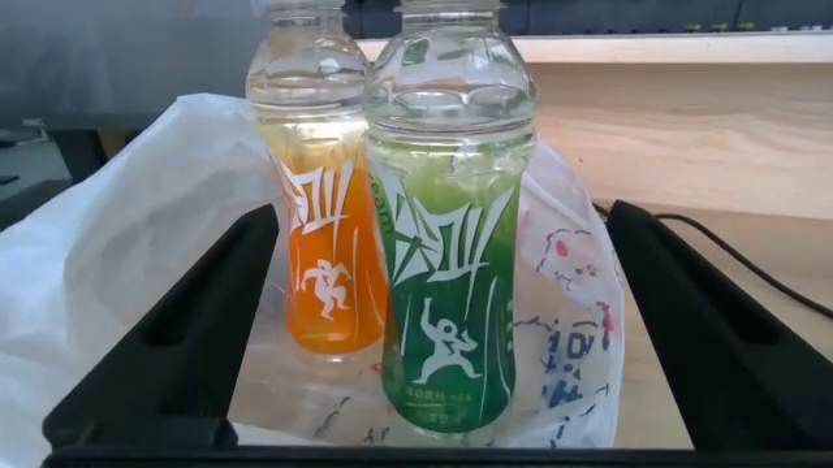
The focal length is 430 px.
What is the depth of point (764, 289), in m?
0.337
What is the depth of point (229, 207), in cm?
27.4
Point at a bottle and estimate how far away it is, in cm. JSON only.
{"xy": [449, 90], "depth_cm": 14.0}
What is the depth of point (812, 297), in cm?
32.6
